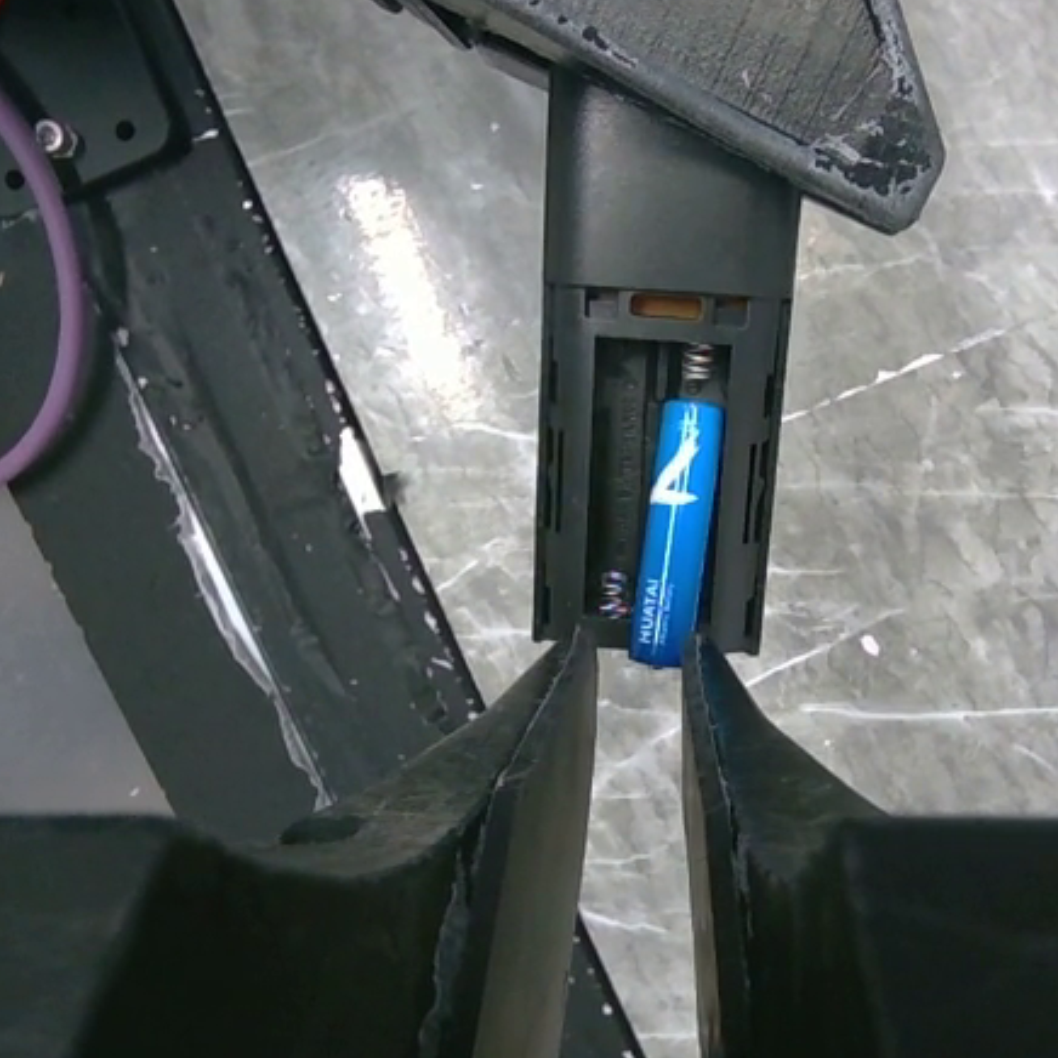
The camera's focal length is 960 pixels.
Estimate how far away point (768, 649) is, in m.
0.334
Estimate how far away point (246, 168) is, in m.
0.314
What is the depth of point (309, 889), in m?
0.043
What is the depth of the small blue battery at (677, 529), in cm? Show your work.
Physical size ≈ 4.4 cm
Endpoints: (657, 666), (697, 402)
Size in pixels = √((697 - 657)² + (666 - 402)²) = 267 px
Depth = focal length · physical size / size in pixels = 960 · 4.4 / 267 = 15.8 cm
